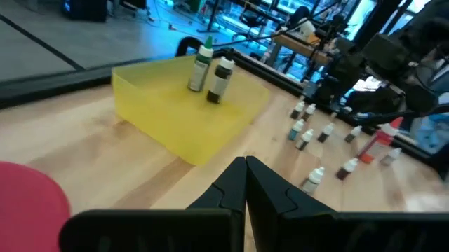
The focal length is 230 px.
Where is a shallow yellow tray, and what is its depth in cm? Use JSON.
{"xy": [184, 127], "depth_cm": 29.8}
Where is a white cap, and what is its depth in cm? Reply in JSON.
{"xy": [316, 176], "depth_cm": 34.9}
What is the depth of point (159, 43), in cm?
327.6
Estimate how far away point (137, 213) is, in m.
0.035
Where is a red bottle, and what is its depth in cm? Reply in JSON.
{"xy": [382, 137], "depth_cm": 48.7}
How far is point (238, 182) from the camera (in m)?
0.077
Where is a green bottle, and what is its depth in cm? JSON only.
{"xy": [203, 59], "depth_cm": 46.8}
